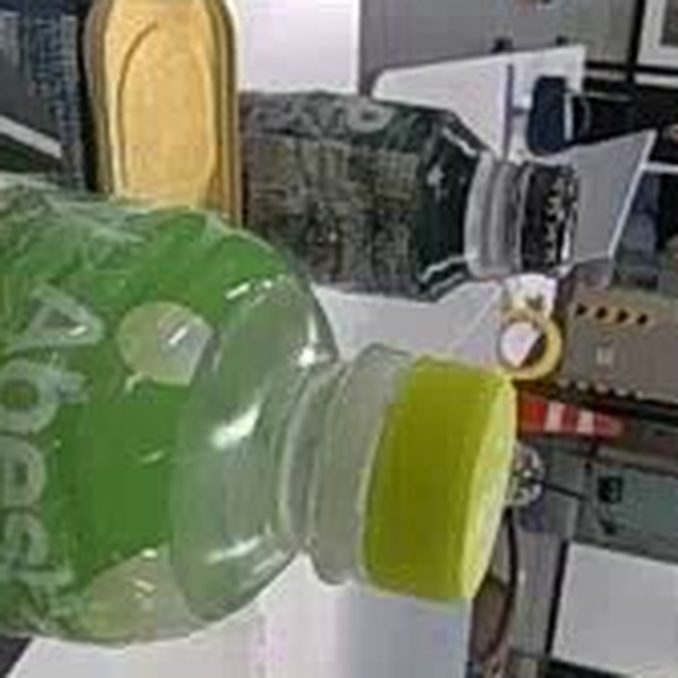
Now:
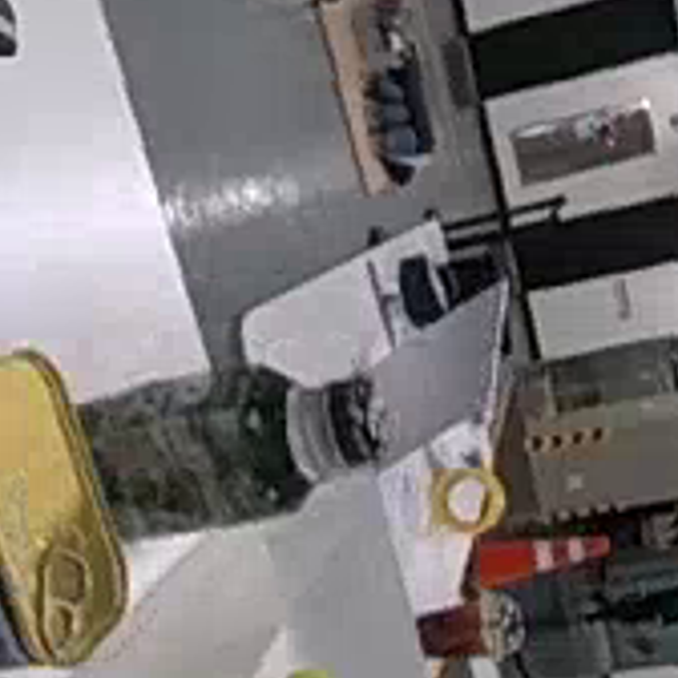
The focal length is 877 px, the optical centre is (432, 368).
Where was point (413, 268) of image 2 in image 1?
[551, 88]
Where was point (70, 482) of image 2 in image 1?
[208, 161]
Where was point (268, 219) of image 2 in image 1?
out of view
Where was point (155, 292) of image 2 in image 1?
[327, 0]
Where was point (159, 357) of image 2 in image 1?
[312, 72]
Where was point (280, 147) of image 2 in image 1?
out of view
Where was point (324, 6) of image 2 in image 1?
out of view
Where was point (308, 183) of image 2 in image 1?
out of view
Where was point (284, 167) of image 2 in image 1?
out of view
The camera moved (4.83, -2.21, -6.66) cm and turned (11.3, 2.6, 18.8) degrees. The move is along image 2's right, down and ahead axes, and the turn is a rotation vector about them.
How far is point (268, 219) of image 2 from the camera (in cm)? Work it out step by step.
Same point in image 1: out of view, so can't triangulate
Depth by eye: about 358.4 cm
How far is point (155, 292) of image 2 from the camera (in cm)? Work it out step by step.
Same point in image 1: (327, 0)
Lens distortion: small
With the camera's turn undone = (327, 0) rotated by (-11.3, -2.6, -18.8) degrees = (213, 241)
Shift in x = 213 - 155 = 58 px
Pixels from centre = 213 - 432 = -219 px
Depth = (focal length * move right - pixels from centre * move ahead) / shift = (877 * 4.83 - (-219) * (-6.66)) / 58 = (4235.91 - 1458.54) / 58 = 2777.37 / 58 = 47.9 cm
